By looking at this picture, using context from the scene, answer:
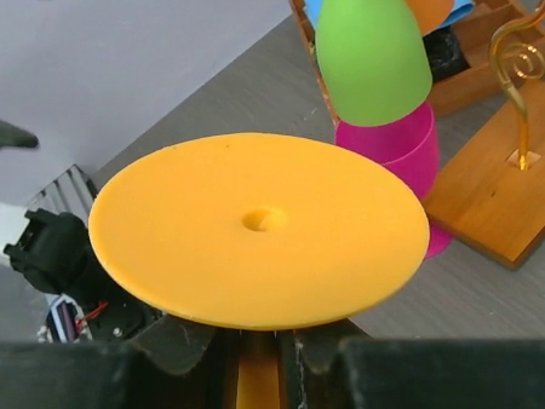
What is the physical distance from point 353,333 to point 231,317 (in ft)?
0.072

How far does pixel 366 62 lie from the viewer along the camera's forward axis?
1.088 feet

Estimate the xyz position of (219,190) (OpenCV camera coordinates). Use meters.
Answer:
(-0.012, -0.003, 0.111)

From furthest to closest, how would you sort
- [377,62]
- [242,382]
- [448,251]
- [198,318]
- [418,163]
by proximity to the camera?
[448,251], [418,163], [377,62], [242,382], [198,318]

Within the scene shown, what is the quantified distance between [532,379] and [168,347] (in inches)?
2.22

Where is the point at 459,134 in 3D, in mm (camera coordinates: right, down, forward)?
(220, -82, 563)

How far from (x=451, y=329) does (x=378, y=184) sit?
1.219 feet

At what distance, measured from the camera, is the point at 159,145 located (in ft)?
2.612

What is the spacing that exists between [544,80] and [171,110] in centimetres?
61.9

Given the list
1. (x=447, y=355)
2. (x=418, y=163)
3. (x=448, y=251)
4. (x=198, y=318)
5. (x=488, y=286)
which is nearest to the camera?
(x=447, y=355)

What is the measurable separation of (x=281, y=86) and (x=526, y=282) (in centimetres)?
46.3

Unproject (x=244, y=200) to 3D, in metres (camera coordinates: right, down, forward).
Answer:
(-0.006, -0.001, 0.108)

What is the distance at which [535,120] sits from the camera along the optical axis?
50.6 cm

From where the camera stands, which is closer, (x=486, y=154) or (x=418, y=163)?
(x=418, y=163)

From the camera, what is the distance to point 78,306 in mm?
653

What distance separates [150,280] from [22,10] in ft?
2.513

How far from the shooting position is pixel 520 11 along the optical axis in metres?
0.571

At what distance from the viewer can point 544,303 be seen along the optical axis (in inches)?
16.60

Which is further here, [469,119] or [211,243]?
[469,119]

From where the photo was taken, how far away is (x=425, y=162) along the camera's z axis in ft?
1.268

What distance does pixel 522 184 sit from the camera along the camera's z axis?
470 millimetres

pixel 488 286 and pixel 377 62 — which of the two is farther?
pixel 488 286

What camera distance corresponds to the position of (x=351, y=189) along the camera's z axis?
116mm
